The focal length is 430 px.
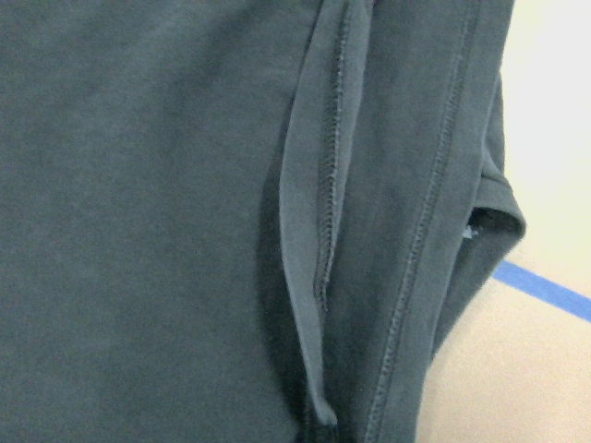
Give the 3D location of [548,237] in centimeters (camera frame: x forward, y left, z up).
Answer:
(19.4, -11.5, -0.8)

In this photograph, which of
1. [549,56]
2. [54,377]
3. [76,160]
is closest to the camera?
[54,377]

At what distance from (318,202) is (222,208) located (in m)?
0.041

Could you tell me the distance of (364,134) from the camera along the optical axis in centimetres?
19.1

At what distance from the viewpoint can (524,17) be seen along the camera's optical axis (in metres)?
0.220

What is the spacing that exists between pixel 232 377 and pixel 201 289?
3.6 centimetres

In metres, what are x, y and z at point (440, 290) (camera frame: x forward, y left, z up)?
(0.176, -0.059, -0.029)

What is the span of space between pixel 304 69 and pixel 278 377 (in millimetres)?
135

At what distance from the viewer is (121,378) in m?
0.159

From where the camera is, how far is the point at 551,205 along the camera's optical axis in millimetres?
198

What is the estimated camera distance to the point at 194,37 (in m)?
0.196

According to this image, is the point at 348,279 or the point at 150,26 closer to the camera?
the point at 348,279

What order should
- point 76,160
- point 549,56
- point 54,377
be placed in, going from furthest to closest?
point 549,56 → point 76,160 → point 54,377

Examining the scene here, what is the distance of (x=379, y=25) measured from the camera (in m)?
0.205

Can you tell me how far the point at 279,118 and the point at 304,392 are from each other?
115 mm

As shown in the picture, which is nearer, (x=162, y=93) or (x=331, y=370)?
(x=331, y=370)

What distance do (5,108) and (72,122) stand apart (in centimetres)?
2.9

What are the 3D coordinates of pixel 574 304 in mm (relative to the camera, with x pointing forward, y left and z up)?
(187, -122, -37)

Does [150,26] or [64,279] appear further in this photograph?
[150,26]

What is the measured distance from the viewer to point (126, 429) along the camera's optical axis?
0.155 meters

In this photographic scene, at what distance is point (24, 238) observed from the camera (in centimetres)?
16.9

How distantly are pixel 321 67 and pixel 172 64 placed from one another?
6.8cm

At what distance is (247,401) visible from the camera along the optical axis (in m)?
0.161
